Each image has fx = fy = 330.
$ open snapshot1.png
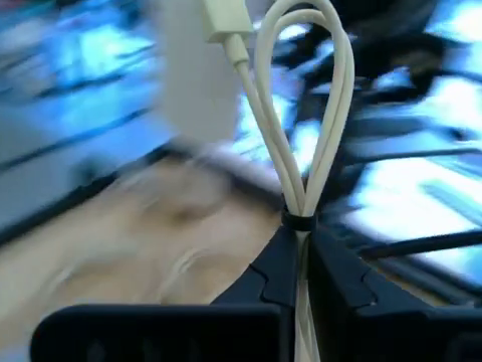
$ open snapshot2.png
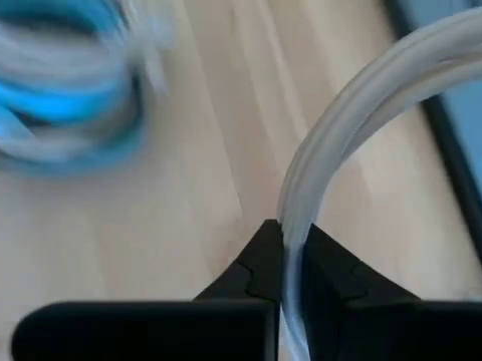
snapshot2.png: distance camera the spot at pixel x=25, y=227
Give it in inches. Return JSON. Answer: {"estimate_in": 11.7}
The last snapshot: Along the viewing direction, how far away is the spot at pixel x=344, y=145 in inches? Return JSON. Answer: {"estimate_in": 3.6}
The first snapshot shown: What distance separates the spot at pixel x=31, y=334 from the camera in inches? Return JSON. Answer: {"estimate_in": 17.1}
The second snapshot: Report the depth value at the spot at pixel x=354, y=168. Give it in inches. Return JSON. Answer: {"estimate_in": 13.7}
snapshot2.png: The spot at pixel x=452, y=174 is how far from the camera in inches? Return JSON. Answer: {"estimate_in": 14.1}
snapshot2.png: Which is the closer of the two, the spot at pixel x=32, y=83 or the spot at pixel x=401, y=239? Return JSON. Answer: {"estimate": "spot at pixel x=32, y=83"}
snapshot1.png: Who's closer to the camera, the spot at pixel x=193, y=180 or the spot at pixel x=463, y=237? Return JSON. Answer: {"estimate": "spot at pixel x=463, y=237"}
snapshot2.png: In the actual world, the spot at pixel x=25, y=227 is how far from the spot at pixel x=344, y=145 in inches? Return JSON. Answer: {"estimate_in": 12.1}
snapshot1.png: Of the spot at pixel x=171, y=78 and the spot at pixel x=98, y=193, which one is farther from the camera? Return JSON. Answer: {"estimate": "spot at pixel x=98, y=193"}
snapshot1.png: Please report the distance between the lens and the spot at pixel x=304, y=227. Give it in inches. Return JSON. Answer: {"estimate_in": 3.9}
